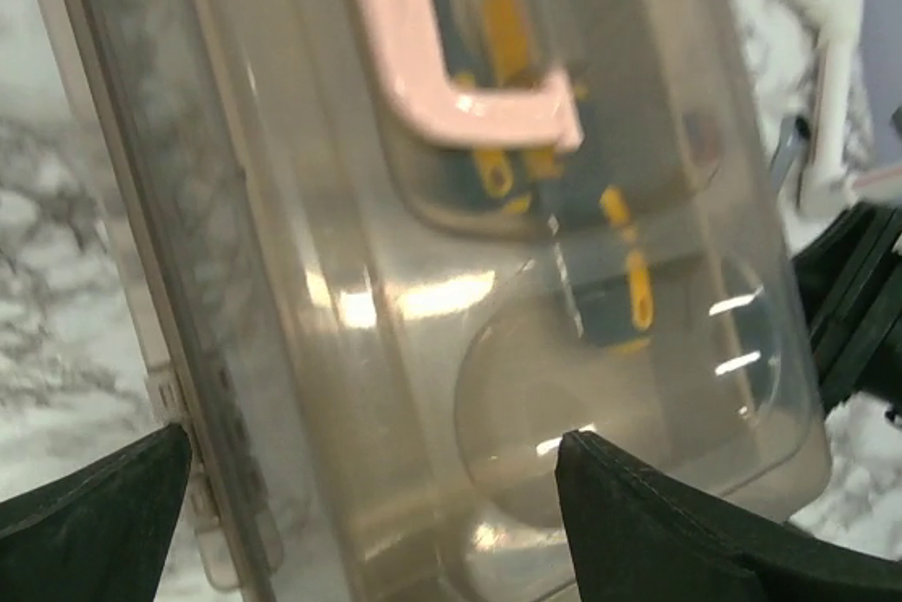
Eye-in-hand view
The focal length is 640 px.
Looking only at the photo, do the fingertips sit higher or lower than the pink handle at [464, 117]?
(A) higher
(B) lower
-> B
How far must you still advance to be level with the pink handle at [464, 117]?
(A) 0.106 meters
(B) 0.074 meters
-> B
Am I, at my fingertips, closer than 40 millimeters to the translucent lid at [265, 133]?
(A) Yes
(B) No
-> B
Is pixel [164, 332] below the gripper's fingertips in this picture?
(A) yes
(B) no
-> B
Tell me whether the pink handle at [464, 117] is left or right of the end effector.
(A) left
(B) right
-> B
